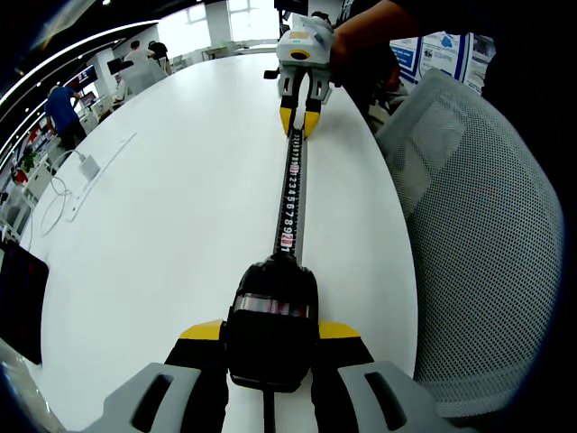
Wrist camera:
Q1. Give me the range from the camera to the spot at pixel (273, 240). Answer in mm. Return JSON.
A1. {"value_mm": 196}

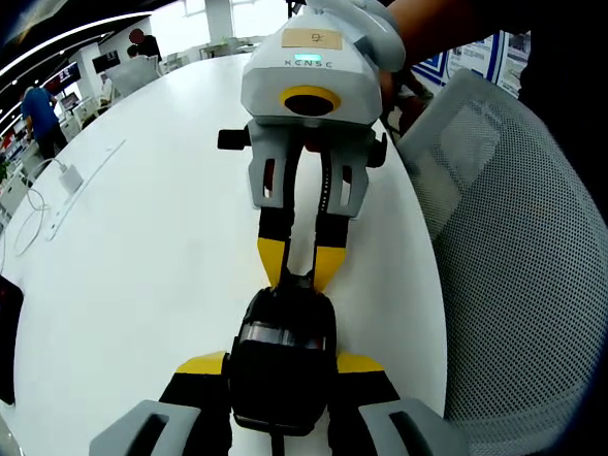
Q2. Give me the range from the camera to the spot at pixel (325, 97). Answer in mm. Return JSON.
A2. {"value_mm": 83}

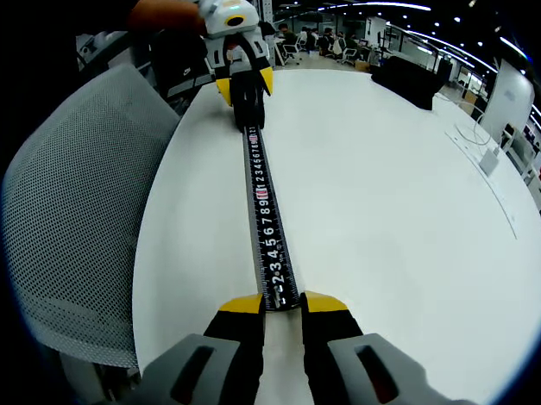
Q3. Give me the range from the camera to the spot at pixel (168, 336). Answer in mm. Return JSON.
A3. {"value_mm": 105}

